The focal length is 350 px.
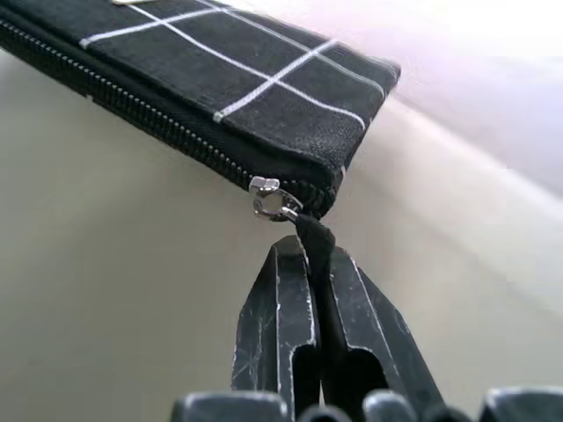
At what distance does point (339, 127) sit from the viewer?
110mm

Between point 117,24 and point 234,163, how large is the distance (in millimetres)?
70

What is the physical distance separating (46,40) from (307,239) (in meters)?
0.096

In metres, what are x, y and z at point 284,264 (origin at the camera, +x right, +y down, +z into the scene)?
(0.001, 0.012, 0.077)

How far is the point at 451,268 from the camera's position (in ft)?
0.480

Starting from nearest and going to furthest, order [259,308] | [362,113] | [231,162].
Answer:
[259,308]
[231,162]
[362,113]

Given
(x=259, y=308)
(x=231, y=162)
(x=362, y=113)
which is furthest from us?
(x=362, y=113)

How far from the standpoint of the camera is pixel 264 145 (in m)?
0.092

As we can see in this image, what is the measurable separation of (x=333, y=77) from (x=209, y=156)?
0.239 ft

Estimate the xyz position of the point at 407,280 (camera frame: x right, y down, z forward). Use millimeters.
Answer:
(53, 28, 141)

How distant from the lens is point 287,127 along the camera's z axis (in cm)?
10.1

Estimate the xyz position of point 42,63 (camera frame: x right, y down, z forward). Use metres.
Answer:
(-0.070, -0.044, 0.102)

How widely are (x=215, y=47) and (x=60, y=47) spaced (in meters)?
0.051

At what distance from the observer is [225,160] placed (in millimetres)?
92

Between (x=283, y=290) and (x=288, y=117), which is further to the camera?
(x=288, y=117)

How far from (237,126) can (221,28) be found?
7.3 centimetres

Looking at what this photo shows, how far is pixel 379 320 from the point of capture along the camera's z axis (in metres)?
0.063

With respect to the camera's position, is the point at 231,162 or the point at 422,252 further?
the point at 422,252

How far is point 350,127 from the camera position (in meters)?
0.113

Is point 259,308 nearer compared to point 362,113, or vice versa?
point 259,308

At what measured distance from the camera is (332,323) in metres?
0.064

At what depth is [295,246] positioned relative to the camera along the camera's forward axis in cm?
8.6
